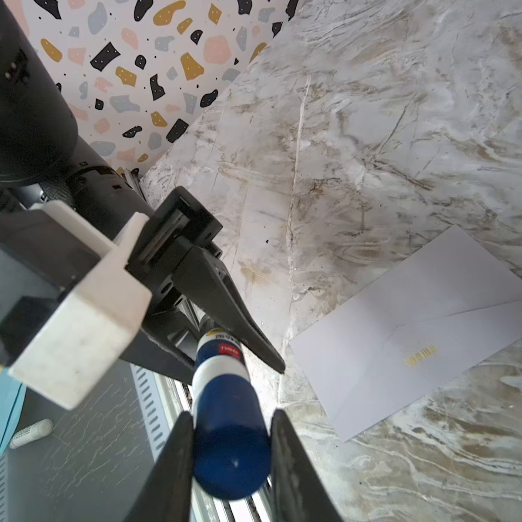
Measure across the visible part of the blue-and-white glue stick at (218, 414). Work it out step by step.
Actual size: about 2.2 cm
Endpoints: (192, 416), (262, 413)
Size in pixels = sqrt((262 - 192)^2 + (416 - 413)^2) = 70 px
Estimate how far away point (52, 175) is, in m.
0.162
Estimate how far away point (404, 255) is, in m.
0.328
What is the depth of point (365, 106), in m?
0.420
